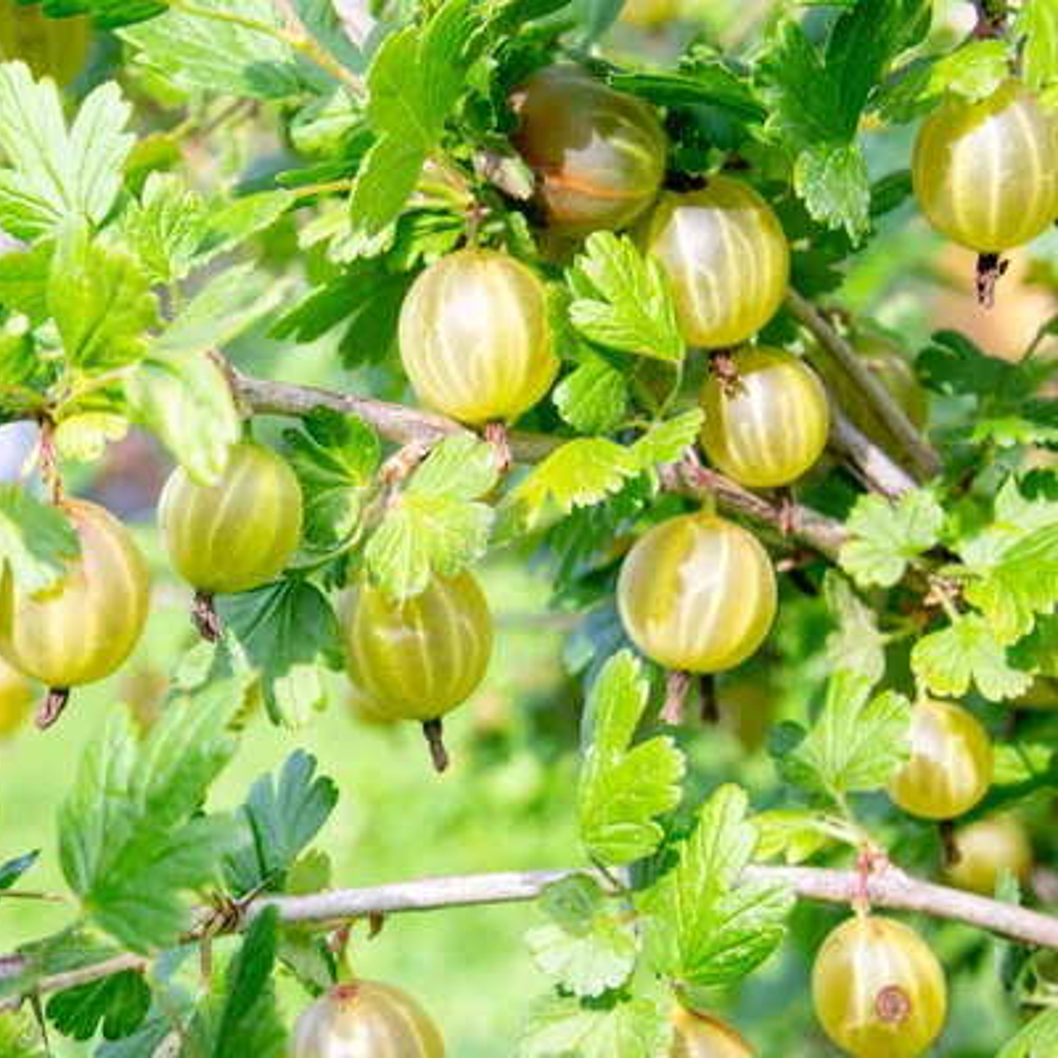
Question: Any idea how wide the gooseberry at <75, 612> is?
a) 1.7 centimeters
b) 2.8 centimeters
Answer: a)

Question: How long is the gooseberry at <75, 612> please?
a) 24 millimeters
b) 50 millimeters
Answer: a)

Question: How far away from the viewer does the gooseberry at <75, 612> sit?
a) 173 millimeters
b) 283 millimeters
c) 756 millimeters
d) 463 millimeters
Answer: b)

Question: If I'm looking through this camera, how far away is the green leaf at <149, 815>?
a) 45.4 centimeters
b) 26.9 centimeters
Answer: b)

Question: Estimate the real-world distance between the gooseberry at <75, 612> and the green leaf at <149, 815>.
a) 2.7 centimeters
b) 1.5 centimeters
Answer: a)

